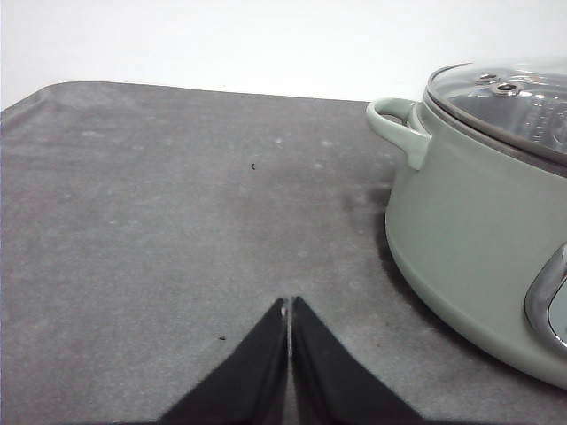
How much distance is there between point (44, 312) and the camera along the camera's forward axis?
0.264m

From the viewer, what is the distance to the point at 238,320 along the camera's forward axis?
271 millimetres

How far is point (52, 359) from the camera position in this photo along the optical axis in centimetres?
23.5

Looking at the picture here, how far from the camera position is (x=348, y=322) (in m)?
0.277

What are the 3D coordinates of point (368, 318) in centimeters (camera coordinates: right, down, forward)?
(5.1, 7.5, 28.2)

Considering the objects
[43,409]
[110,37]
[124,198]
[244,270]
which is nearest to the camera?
[43,409]

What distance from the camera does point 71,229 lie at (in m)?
0.340

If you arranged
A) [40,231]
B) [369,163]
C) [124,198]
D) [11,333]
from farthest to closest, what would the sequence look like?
[369,163] > [124,198] > [40,231] > [11,333]

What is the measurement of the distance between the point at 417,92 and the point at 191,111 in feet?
1.318

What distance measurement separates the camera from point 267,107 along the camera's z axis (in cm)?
65.8

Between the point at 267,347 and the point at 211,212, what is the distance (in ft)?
1.011

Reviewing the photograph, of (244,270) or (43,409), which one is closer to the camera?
(43,409)

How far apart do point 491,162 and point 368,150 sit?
335mm

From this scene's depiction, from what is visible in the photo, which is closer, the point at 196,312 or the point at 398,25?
the point at 196,312

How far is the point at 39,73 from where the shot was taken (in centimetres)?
68.1

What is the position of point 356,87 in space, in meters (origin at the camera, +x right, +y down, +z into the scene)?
(0.111, -0.224, 0.724)

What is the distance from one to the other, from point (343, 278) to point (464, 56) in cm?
56.0

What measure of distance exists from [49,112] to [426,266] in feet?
1.804

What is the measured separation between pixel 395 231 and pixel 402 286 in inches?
1.83

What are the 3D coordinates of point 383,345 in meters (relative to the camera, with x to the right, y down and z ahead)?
(0.057, 0.087, 0.263)

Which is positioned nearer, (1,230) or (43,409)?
(43,409)

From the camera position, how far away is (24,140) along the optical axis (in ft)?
1.570

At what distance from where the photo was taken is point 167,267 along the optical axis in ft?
1.018
